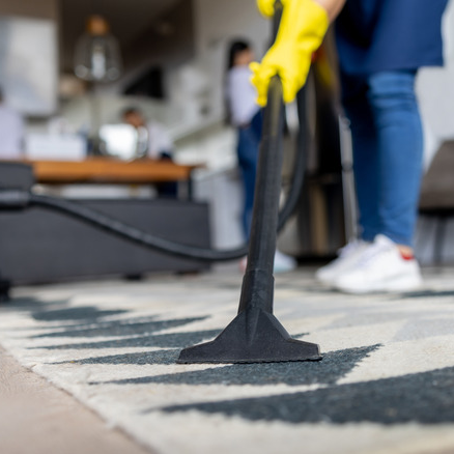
[request] nearer the camera? the white sneaker seen at (380, 271) or the wooden counter
[reply] the white sneaker
[request] Please report the distance between the lens and the vacuum cleaner wand.
[reply] 5.5 feet
